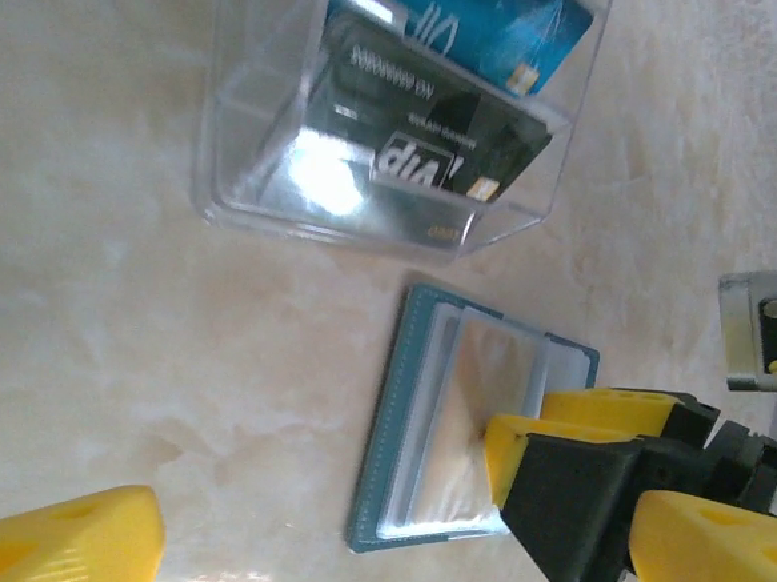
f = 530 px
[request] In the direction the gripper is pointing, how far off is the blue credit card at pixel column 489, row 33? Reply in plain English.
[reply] Looks like 10 centimeters.
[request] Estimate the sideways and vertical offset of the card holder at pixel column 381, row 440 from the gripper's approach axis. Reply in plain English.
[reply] You'd move 1 centimeter left and 5 centimeters down.
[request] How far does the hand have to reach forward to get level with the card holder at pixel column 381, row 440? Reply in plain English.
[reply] Looks like 9 centimeters.
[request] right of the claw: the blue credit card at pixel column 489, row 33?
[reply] Yes
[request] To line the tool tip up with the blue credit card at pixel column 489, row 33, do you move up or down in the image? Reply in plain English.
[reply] Up, as the camera sees it.
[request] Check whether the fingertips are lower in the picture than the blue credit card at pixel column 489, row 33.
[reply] Yes.
